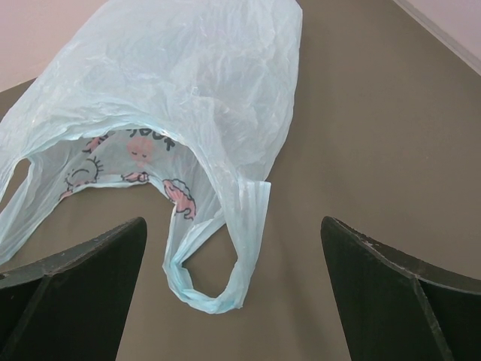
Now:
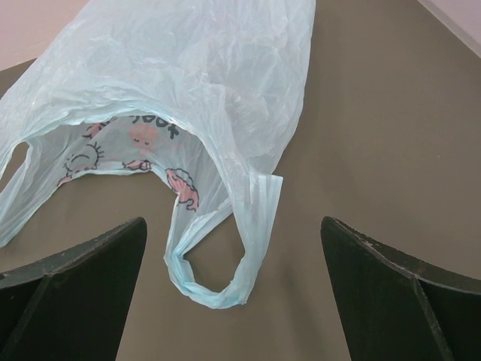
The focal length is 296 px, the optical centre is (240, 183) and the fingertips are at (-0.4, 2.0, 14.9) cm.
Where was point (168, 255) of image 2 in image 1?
[167, 263]
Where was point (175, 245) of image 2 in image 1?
[173, 254]
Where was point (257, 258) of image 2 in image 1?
[249, 262]
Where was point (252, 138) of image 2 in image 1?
[243, 147]
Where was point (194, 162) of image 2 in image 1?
[190, 172]
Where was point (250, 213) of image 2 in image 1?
[240, 218]
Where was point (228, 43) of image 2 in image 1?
[217, 57]
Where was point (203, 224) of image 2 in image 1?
[200, 232]
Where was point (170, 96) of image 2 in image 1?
[162, 110]
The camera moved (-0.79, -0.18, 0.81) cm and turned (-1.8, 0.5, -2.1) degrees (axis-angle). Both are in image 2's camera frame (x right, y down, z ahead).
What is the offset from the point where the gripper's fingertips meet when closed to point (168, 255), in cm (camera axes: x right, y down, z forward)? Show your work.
Match in image 1: (167, 263)
Lens distortion: small
Corrected for the turn = (167, 263) rotated by (1.8, -0.5, 2.1) degrees = (162, 251)
Disparity in x = 162 - 168 = -6 px, too small to triangulate
Depth by eye ≈ 27.9 cm
Right of the camera = (x - centre x) × depth / focal length = (168 - 240) × 27.9 / 296 = -6.8 cm
Down from the camera = (y - centre y) × depth / focal length = (255 - 183) × 27.9 / 296 = 6.8 cm
Offset = (right, down, depth) - fingertips = (-6.8, 6.8, 27.9) - (-0.4, 2.0, 14.9) = (-6.4, 4.8, 13.0) cm
Would closing now pinch that exact spot? no
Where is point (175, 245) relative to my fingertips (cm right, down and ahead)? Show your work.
Match in image 1: (173, 254)
Lens distortion: small
Corrected for the turn = (173, 254) rotated by (1.8, -0.5, 2.1) degrees = (168, 242)
Disparity in x = 168 - 175 = -7 px, too small to triangulate
Depth by eye ≈ 28.7 cm
Right of the camera = (x - centre x) × depth / focal length = (175 - 240) × 28.7 / 296 = -6.3 cm
Down from the camera = (y - centre y) × depth / focal length = (245 - 183) × 28.7 / 296 = 6.0 cm
Offset = (right, down, depth) - fingertips = (-6.3, 6.0, 28.7) - (-0.4, 2.0, 14.9) = (-5.9, 4.0, 13.8) cm
Would closing now pinch that exact spot? no
